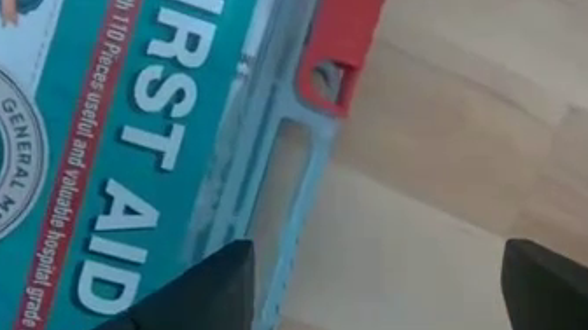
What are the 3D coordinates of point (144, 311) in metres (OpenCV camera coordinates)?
(-0.019, 0.019, 0.076)

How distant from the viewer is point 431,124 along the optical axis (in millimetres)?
154

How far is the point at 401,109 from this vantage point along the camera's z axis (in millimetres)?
154

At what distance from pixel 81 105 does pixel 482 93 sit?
0.338 ft

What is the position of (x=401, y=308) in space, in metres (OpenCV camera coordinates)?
(0.031, 0.040, 0.159)

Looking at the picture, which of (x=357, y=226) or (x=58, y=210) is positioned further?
(x=357, y=226)

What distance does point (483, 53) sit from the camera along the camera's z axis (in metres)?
0.153

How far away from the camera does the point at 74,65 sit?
104 millimetres

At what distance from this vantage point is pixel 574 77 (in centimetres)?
15.4

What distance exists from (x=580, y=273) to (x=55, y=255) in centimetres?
9.1

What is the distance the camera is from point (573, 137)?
155 mm

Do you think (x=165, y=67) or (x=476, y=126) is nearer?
(x=165, y=67)

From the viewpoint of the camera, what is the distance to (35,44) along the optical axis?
0.336 feet

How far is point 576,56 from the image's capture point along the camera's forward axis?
0.503 feet

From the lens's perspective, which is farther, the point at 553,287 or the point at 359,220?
the point at 359,220

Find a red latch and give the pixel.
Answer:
[350, 4]

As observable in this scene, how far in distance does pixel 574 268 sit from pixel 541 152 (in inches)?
2.94

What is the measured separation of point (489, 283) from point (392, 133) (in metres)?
0.051
